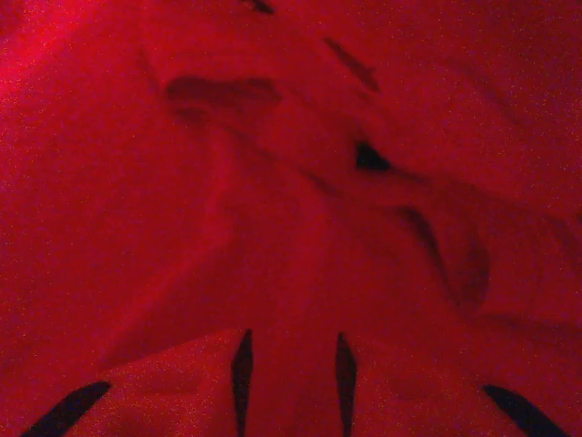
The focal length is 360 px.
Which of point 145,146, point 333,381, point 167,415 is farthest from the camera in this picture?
point 145,146

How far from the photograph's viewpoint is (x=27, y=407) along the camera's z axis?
0.108m

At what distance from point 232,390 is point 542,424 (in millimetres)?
51

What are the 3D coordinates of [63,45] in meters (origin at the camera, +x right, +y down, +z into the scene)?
(-0.124, -0.095, 0.194)

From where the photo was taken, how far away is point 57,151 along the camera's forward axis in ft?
0.521

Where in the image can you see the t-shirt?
(273, 182)

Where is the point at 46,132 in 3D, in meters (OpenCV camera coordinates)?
(-0.112, -0.040, 0.163)

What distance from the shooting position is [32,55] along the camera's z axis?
187mm

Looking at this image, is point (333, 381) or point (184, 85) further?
point (184, 85)

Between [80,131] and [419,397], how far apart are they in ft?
0.572

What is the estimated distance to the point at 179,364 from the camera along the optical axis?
2.83 inches

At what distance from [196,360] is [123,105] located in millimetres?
149

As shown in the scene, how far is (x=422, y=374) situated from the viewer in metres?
0.070

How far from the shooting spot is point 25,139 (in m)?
0.159

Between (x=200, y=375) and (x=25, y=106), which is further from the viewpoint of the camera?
(x=25, y=106)

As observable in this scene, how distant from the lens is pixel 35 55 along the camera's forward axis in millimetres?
187

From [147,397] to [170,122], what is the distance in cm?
14.1

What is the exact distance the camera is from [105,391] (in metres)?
0.062
